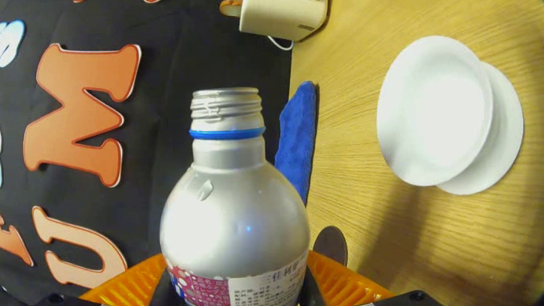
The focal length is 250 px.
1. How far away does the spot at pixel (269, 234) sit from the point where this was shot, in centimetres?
It's about 8.1 centimetres away.
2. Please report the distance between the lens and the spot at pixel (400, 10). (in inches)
It's 6.6 inches away.
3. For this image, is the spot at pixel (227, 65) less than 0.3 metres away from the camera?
no
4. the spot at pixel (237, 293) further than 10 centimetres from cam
no
